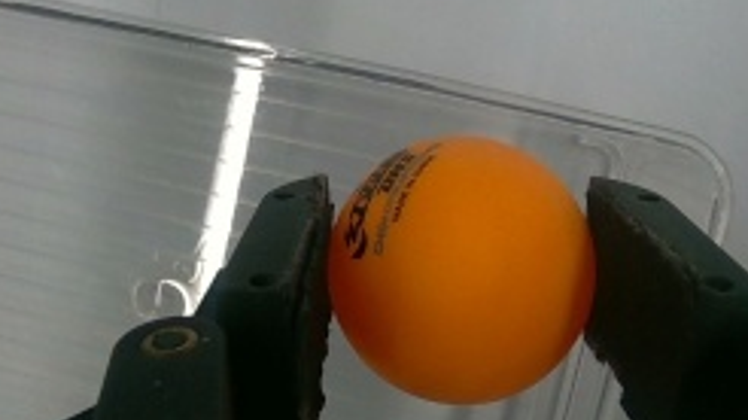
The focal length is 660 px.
Measure the width of the orange ball at (x=460, y=251) from the image. Report lengths in m. A rough figure will do. 0.03 meters
